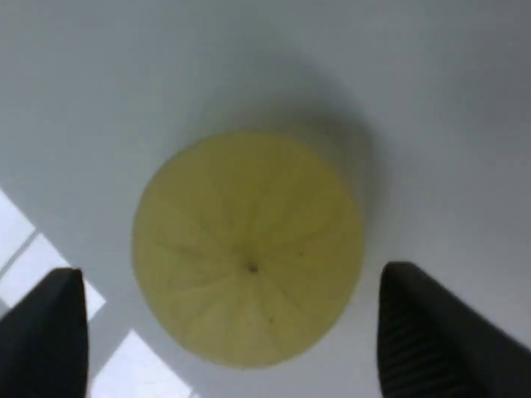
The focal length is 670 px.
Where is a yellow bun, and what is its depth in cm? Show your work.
Location: (247, 225)
Edges: (200, 142), (297, 354)
Span in pixels = √((297 - 200)² + (354 - 142)²) = 233 px
Physical span ≈ 5.8 cm
Distance from the camera = focal length · physical span / span in pixels = 670 · 5.8 / 233 = 16.7 cm
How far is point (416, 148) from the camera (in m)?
0.181
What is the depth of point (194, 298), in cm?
16.3
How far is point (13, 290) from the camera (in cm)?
22.0
